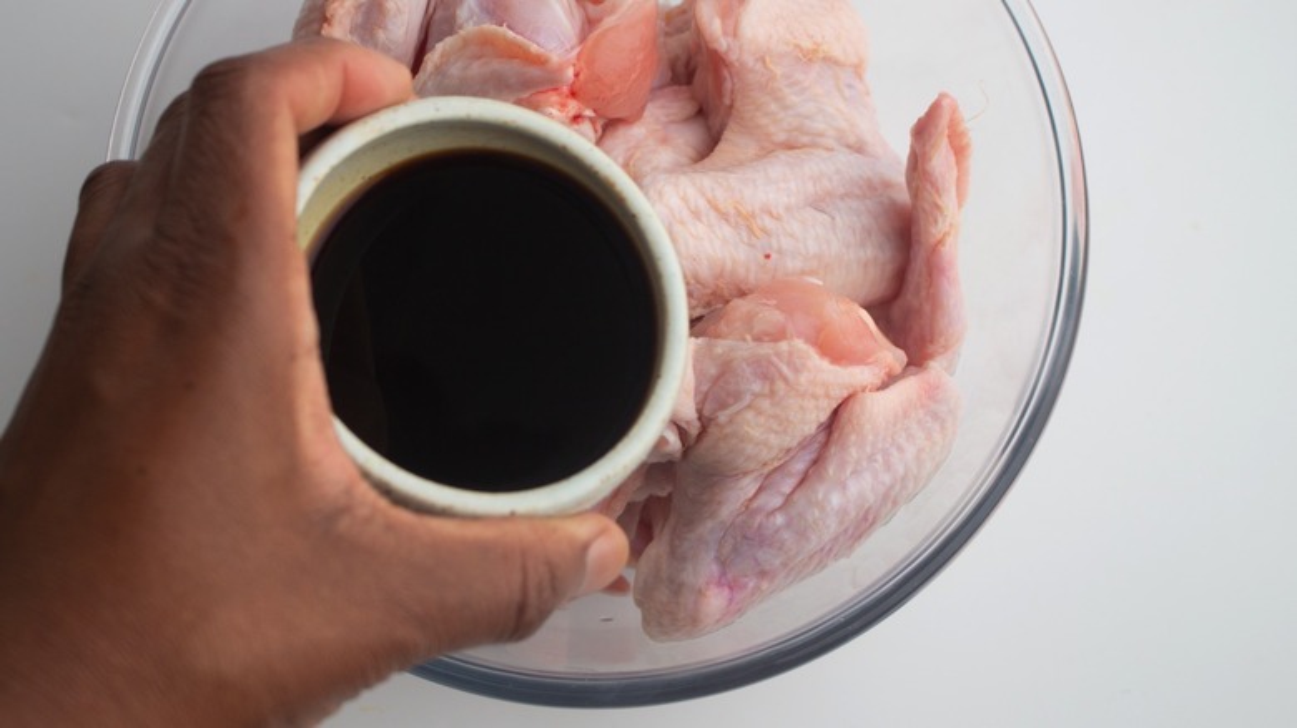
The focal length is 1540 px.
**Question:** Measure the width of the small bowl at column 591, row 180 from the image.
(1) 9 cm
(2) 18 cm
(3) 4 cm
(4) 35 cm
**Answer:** 1

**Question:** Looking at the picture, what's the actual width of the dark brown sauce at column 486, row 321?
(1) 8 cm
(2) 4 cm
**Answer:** 1

